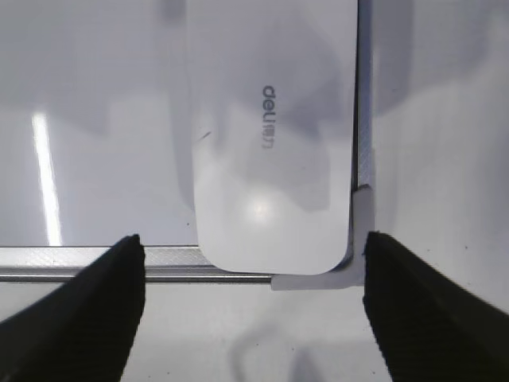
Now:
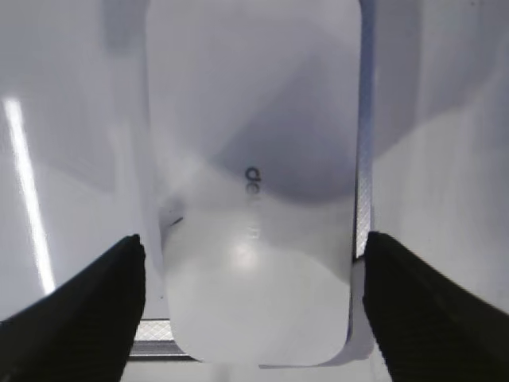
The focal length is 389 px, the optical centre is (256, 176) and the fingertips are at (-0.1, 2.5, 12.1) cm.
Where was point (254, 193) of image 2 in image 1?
[270, 109]
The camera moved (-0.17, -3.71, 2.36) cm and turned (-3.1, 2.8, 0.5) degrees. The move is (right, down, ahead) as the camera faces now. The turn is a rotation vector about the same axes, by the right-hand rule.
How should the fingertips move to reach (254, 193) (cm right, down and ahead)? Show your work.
In image 1: (270, 109)
Lens distortion: small
With the camera's turn undone = (270, 109) rotated by (3.1, -2.8, -0.5) degrees = (250, 87)
Disparity in y = 87 - 193 = -106 px
Pixels from centre = 87 - 176 = -89 px
Depth = (focal length · move down - pixels from centre · move ahead) / disparity = (389 · (-3.71) - (-89) · 2.36) / (-106) = (-1443.19 - (-210.04)) / (-106) = -1233.15 / (-106) = 11.6 cm
Right of the camera = (x - centre x) · depth / focal length = (254 - 256) · 11.6 / 389 = -0.1 cm
Down from the camera = (y - centre y) · depth / focal length = (193 - 176) · 11.6 / 389 = 0.5 cm
From the fingertips = (right, down, depth) - fingertips = (-0.1, 0.5, 11.6) - (-0.1, 2.5, 12.1) = (0.0, -2.0, -0.5) cm
Would the fingertips close on that exact spot? no
